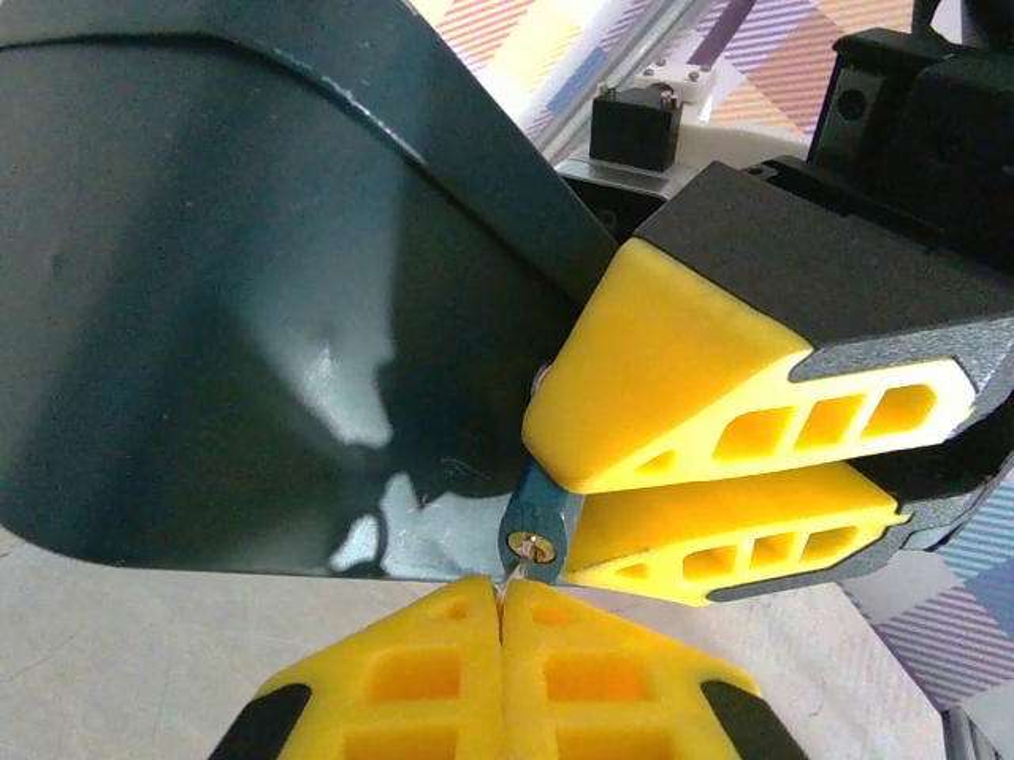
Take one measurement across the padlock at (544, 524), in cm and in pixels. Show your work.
Physical size ~ 1.1 cm
Endpoints: (504, 514), (571, 532)
Size in pixels = sqrt((571 - 504)**2 + (532 - 514)**2) = 69 px
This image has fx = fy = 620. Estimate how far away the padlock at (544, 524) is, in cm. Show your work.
Distance = focal length * physical size / size in pixels = 620 * 1.1 / 69 = 9.9 cm
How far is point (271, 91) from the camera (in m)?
0.07
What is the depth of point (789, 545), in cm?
11.0
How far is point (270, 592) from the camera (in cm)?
18.7
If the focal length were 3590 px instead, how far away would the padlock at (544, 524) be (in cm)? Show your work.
Distance = focal length * physical size / size in pixels = 3590 * 1.1 / 69 = 57.2 cm
